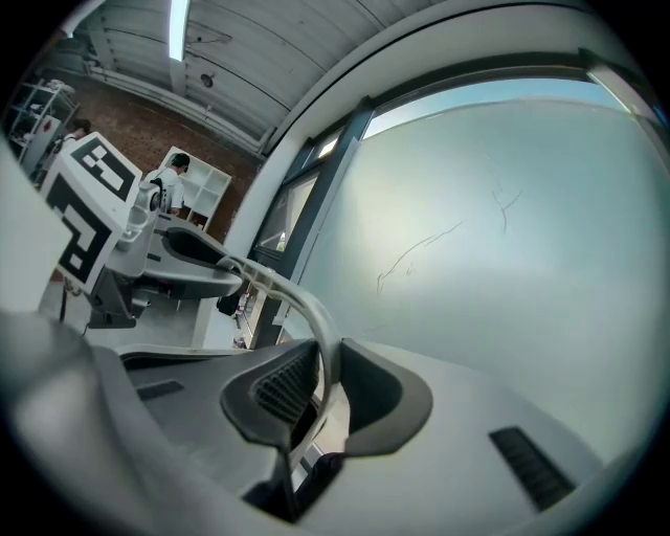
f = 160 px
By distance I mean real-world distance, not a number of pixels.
Distance (pixel (419, 157), pixel (276, 142)): 2.338m
bar pixel: (284, 288)
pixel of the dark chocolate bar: Not in view
pixel (367, 236) distance from viewpoint: 0.598m
